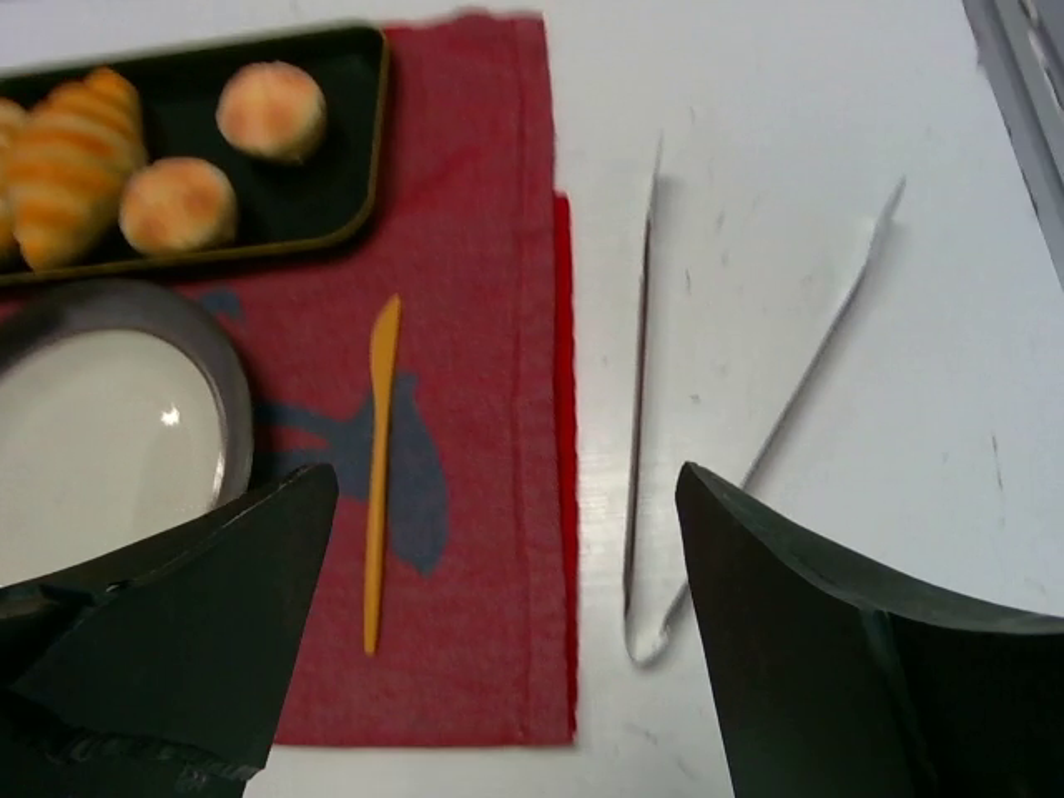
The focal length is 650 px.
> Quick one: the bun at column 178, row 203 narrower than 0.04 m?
no
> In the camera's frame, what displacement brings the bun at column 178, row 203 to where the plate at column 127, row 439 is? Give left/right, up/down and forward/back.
left: 0.023 m / down: 0.134 m / back: 0.010 m
